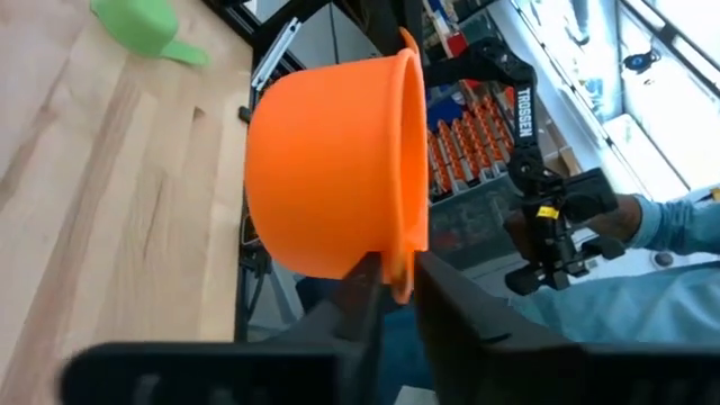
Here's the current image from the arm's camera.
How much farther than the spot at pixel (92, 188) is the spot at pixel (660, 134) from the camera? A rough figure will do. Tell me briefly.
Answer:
It's 3746 mm deeper.
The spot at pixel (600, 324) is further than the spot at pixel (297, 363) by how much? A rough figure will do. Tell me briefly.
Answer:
About 595 mm further away.
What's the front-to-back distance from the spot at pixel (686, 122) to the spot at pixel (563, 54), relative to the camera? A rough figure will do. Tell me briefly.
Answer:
1085 mm farther.
